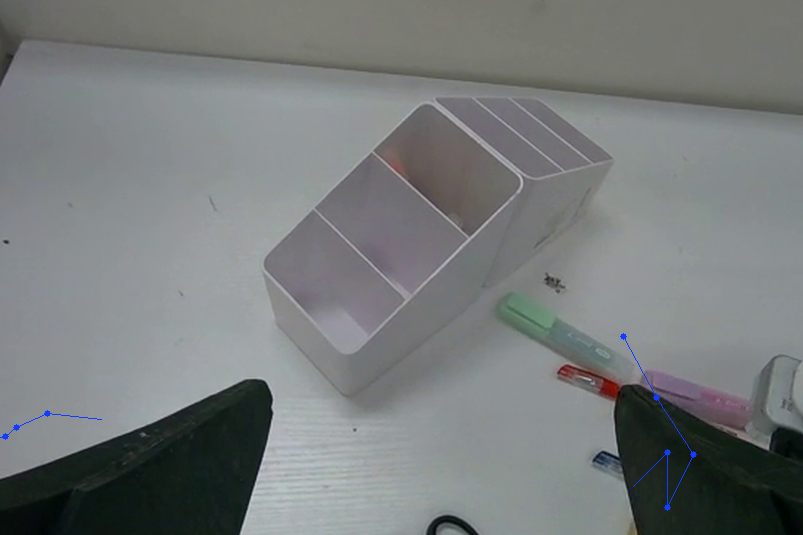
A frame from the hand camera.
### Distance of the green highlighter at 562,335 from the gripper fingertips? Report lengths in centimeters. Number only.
31.7

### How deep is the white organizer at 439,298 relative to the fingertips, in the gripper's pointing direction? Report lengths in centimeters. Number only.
18.2

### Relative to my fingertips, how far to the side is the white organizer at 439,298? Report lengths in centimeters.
1.0 to the left

